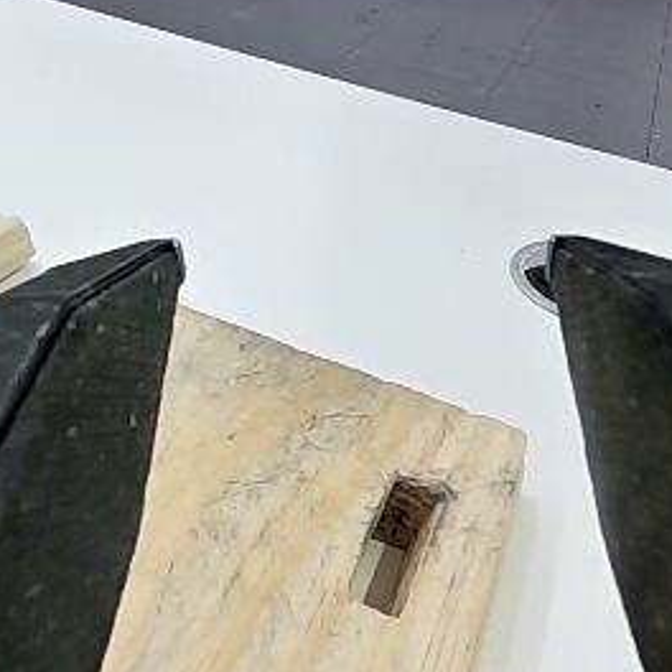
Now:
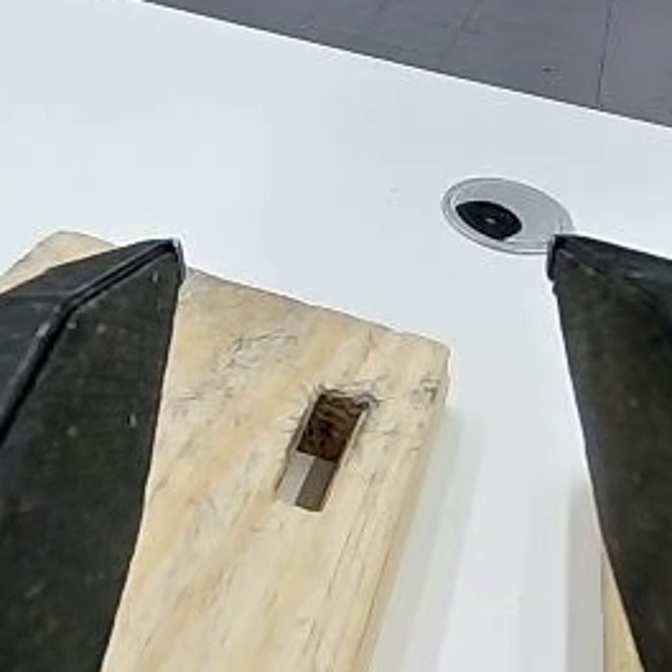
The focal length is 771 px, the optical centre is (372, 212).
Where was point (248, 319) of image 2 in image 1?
[320, 394]
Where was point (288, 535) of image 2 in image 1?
[366, 643]
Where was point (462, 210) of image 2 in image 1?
[531, 275]
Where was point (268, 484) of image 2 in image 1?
[344, 583]
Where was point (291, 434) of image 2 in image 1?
[366, 525]
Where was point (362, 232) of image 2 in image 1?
[430, 296]
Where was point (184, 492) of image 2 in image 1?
[259, 588]
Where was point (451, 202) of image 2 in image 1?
[520, 266]
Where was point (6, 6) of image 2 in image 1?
[80, 47]
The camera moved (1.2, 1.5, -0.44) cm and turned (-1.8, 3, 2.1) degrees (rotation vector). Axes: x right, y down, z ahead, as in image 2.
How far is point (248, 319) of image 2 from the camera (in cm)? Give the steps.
Same point in image 1: (320, 394)
Lens distortion: small
Without the rotation = (320, 394) rotated by (1.8, -3, -2.1) degrees = (286, 372)
Parallax in y = 372 - 319 = 53 px
Pixels from centre = 372 - 212 = 160 px
Depth = (focal length * move down - pixels from centre * move ahead) / parallax = (771 * 1.5 - 160 * (-0.44)) / 53 = (1156.5 - (-70.4)) / 53 = 1226.9 / 53 = 23.1 cm
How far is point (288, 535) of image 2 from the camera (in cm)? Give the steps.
Same point in image 1: (366, 643)
Lens distortion: small
Without the rotation = (366, 643) rotated by (1.8, -3, -2.1) degrees = (341, 613)
Parallax in y = 613 - 535 = 78 px
Pixels from centre = 613 - 212 = 401 px
Depth = (focal length * move down - pixels from centre * move ahead) / parallax = (771 * 1.5 - 401 * (-0.44)) / 78 = (1156.5 - (-176.44)) / 78 = 1332.94 / 78 = 17.1 cm
